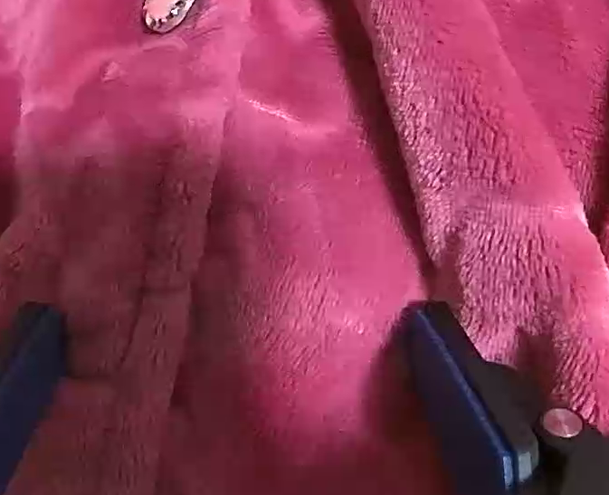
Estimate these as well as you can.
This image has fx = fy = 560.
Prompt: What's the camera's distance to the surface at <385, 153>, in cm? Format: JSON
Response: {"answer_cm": 10.8}

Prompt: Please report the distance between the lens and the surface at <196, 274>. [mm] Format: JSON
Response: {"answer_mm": 106}

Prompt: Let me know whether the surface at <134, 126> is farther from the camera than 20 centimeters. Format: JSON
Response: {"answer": false}

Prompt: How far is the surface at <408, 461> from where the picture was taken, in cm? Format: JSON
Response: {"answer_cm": 9.7}

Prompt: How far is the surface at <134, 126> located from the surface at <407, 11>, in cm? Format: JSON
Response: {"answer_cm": 5.8}

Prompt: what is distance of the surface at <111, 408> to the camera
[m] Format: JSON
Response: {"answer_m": 0.100}

